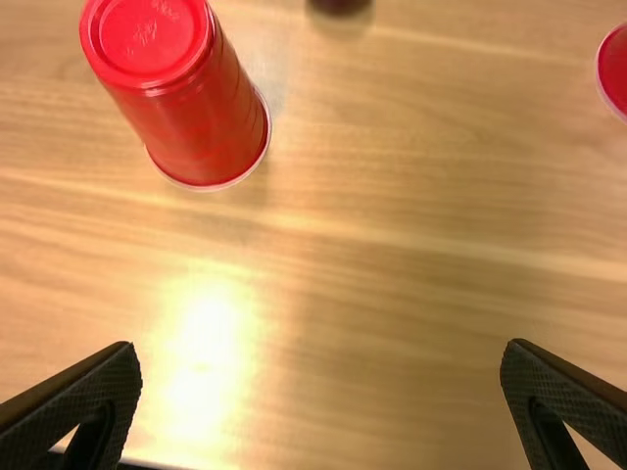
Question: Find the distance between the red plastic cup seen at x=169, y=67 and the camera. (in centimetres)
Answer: 17.6

